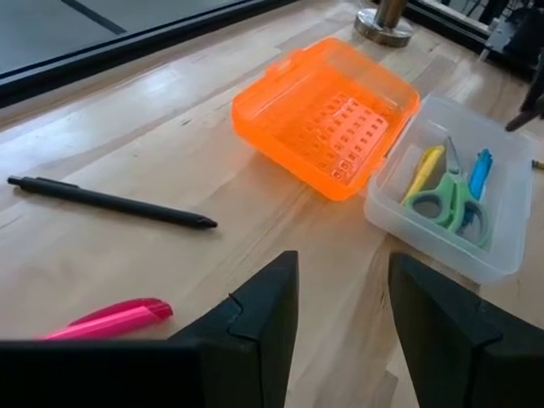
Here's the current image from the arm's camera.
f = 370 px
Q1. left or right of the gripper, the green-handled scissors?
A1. right

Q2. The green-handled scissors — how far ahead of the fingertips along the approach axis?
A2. 223 mm

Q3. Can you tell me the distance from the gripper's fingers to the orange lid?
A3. 319 mm

